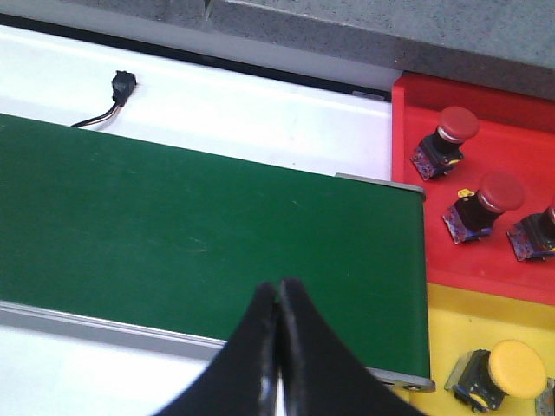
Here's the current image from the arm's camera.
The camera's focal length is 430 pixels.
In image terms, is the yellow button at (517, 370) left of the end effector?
No.

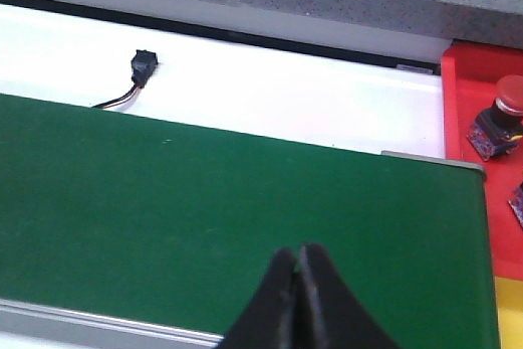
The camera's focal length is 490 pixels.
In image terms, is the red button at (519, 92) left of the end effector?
No.

